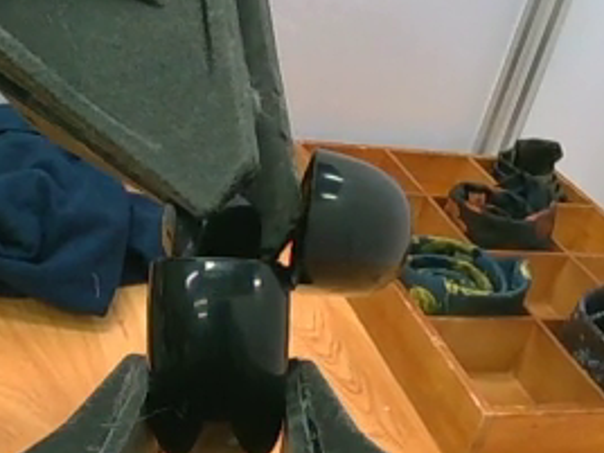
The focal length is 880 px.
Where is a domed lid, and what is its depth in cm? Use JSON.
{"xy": [350, 215], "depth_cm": 12.0}
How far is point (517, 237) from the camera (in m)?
0.651
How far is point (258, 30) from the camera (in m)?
0.162
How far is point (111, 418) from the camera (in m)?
0.115
